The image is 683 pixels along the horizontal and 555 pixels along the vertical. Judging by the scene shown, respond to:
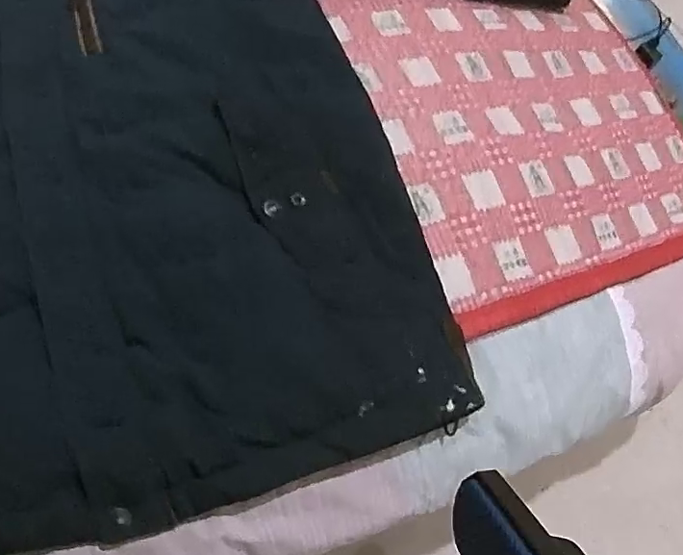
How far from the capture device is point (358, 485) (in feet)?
1.357

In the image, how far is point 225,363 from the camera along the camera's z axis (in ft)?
1.303

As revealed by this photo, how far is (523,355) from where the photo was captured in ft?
1.634

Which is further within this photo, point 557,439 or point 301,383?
point 557,439

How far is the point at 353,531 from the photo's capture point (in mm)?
416

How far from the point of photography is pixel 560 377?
0.506 metres

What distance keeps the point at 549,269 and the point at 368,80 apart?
254 mm

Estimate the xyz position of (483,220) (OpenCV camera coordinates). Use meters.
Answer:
(0.134, -0.053, 0.539)

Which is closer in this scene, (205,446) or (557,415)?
(205,446)

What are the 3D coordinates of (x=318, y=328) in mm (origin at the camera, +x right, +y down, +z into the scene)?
(-16, 37, 424)

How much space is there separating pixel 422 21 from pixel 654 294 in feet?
1.294

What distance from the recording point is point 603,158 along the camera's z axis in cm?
63.6

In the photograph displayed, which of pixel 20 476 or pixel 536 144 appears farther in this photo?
pixel 536 144

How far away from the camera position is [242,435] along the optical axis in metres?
0.382

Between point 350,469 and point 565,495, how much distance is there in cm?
70.8

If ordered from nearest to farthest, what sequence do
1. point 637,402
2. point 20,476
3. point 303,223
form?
point 20,476, point 303,223, point 637,402

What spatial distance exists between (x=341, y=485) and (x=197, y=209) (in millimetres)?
233

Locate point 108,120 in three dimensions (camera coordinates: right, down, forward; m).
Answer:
(-0.190, -0.134, 0.450)

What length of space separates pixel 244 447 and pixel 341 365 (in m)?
0.090

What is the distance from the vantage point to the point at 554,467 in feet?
3.139

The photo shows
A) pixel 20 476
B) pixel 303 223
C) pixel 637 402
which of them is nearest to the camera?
pixel 20 476

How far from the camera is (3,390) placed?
1.163 ft

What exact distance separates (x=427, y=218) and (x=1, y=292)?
1.182ft
